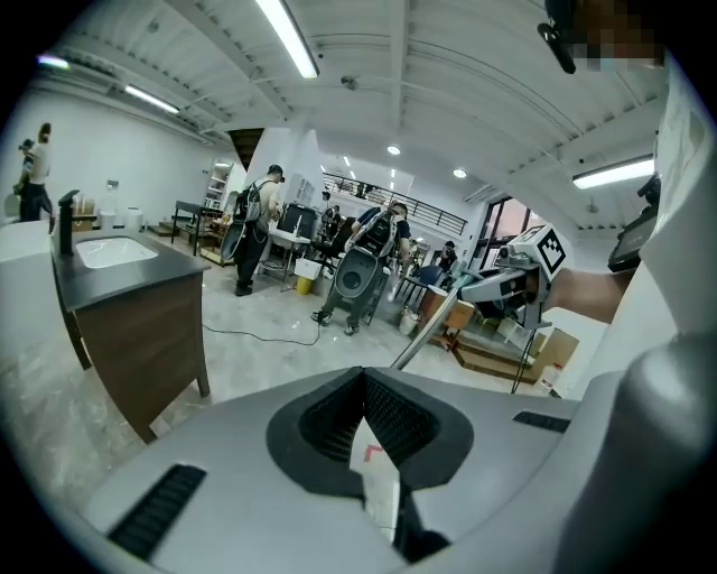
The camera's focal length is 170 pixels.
Which one is more in the foreground, the point at (x=319, y=230) or the rod at (x=428, y=329)? Use a full sentence.

Measured from the camera, the closer of the point at (x=319, y=230) and the rod at (x=428, y=329) is the rod at (x=428, y=329).

How far off is the point at (x=221, y=227) from whoever took this picture? Use a full sentence.

The point at (x=221, y=227) has a depth from the camera of 2.32 m.

how far is the point at (x=448, y=344) from the rod at (x=428, y=329) in real life
Use a full sentence.

The rod at (x=428, y=329) and the point at (x=448, y=344) are 2.48 m apart.

What is the distance between the camera and the point at (x=456, y=316)? Use a full sentence.

From the viewpoint of this photo, the point at (x=456, y=316) is 2.02 m away.

